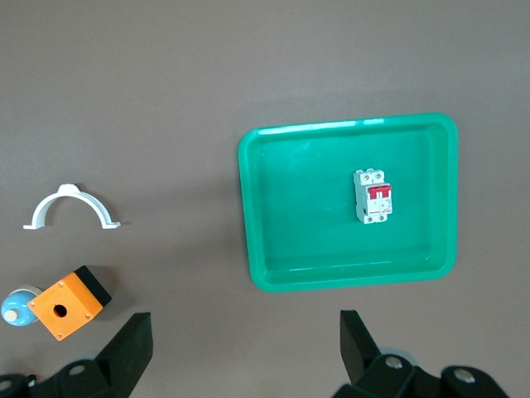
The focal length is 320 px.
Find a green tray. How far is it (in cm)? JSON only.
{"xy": [265, 274], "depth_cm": 53.1}
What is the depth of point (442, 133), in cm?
48.3
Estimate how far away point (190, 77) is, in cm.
49.1
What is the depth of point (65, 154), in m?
0.51
